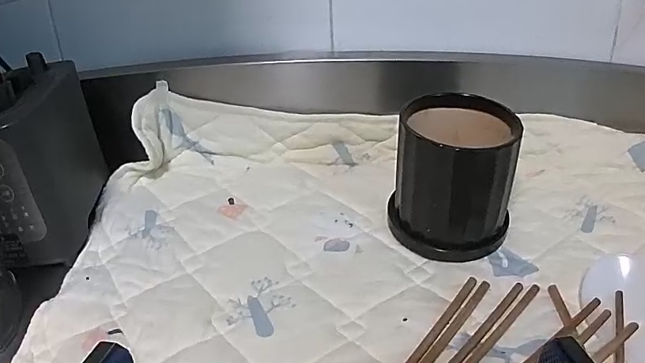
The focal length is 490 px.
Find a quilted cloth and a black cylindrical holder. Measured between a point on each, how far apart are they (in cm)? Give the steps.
Quilted cloth: at (243, 259), depth ≈ 41.5 cm
Black cylindrical holder: at (462, 209), depth ≈ 37.9 cm
Offset across the image ≈ 18.5 cm
Depth offset = 41.5 - 37.9 = 3.6 cm
Total distance = sqrt(offset across the image^2 + depth offset^2) = sqrt(18.5^2 + 3.6^2) = 18.8 cm
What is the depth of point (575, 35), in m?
0.482
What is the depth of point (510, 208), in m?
0.460
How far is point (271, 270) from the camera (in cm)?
40.4
